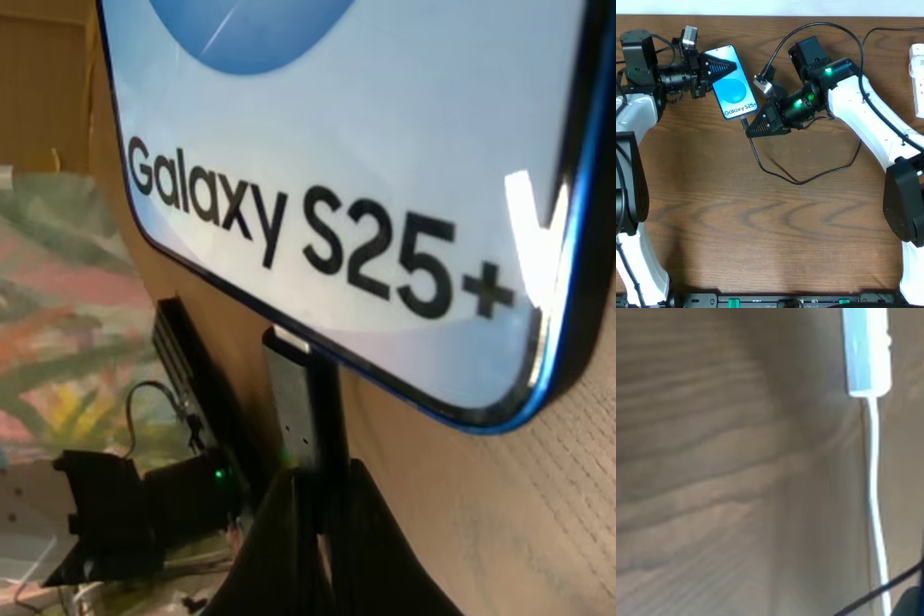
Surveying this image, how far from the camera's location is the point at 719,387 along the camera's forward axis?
38.3 cm

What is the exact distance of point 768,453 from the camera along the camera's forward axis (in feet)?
1.428

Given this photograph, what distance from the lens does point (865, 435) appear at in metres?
0.618

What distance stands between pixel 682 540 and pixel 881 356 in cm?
29.7

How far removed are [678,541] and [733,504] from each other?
0.185 feet

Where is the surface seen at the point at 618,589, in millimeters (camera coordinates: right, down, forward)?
(-61, 54, 311)

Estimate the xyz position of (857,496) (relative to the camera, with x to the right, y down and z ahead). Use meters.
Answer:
(0.080, 0.032, 0.593)

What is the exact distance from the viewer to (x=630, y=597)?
0.318m

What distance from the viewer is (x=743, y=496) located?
407mm

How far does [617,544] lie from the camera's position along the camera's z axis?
0.309 metres

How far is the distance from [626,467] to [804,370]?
0.679ft

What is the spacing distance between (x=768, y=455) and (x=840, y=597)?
173 millimetres

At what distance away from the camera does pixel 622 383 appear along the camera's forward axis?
1.018ft

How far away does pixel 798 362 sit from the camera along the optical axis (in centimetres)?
47.7

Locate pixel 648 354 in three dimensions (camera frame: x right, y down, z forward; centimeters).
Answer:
(-5.4, -5.1, 32.5)

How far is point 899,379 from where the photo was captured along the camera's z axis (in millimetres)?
701
